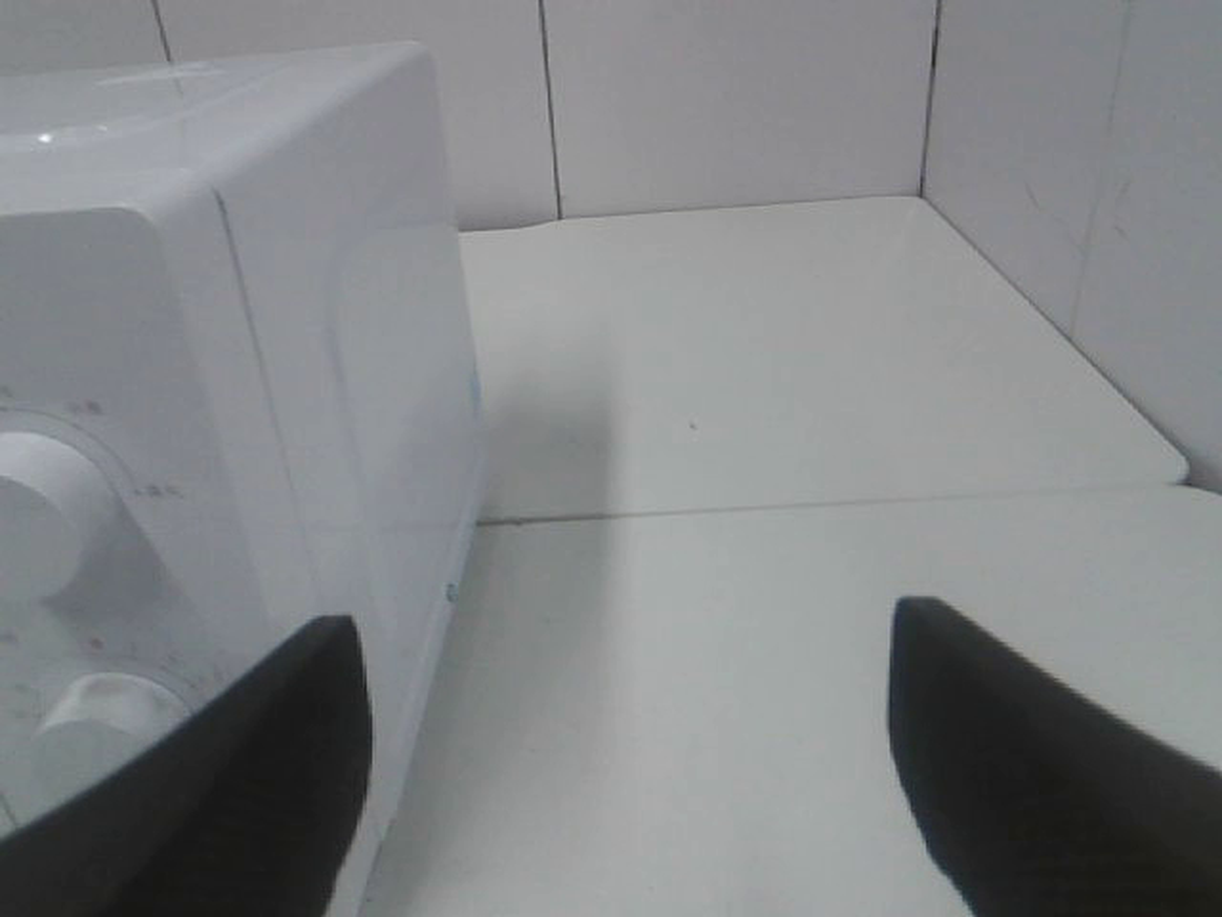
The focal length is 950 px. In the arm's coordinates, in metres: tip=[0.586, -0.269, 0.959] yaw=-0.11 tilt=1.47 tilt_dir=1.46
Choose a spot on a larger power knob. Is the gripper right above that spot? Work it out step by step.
Larger power knob: at (58, 497)
Where the gripper would land: below the image
Offset right in the image ≈ -0.111 m
Offset up in the image ≈ 0.077 m
Image right, in the arm's axes = (cos(yaw), sin(yaw)) = (cos(-0.11), sin(-0.11)) = (0.994, -0.110)
Image up, in the arm's axes = (-sin(yaw), cos(yaw)) = (0.110, 0.994)
Move = offset right × image right + offset up × image up = -0.111 × (0.994, -0.110) + 0.077 × (0.110, 0.994) = (-0.102, 0.089) m
Target = tip + move = (0.586, -0.269) + (-0.102, 0.089) = (0.484, -0.180) m
Distance to move = √((-0.102)² + 0.089²) = 0.135 m
Lined up (within 0.02 m)? 0.135 ≥ 0.02, so no
